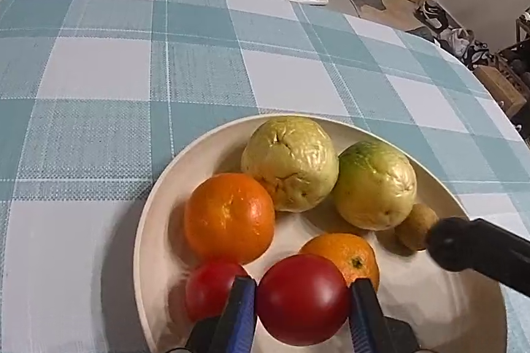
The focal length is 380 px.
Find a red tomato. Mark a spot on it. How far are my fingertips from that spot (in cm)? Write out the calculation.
Where the fingertips would meet: pixel (302, 287), depth ≈ 13.1 cm
Red tomato: pixel (304, 296), depth ≈ 11.3 cm
Forward = object depth − fingertip depth = 11.3 − 13.1 = -1.8 cm
Right of the fingertips ≈ 0.1 cm
Down from the fingertips ≈ -0.2 cm
Straight-line distance = √(forward² + right² + down²) = √((-1.8)² + 0.1² + (-0.2)²) = 1.8 cm
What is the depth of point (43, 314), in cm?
14.6
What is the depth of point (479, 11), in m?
2.27
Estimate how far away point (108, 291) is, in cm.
16.9
